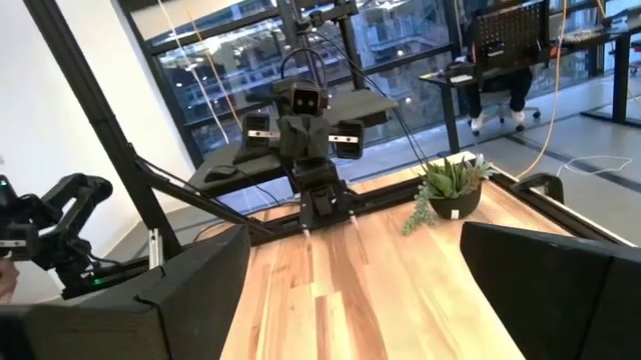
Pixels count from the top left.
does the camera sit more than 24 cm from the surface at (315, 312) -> yes
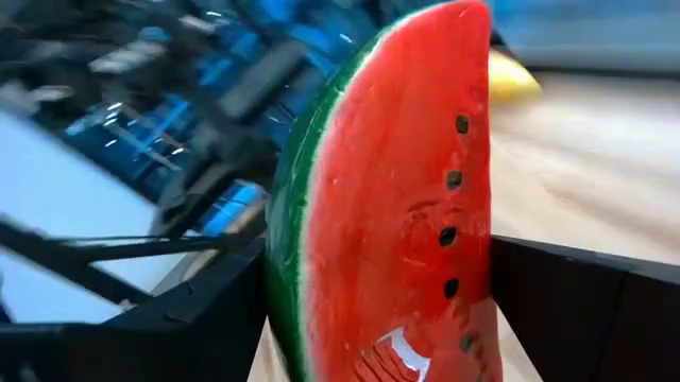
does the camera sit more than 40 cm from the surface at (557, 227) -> no
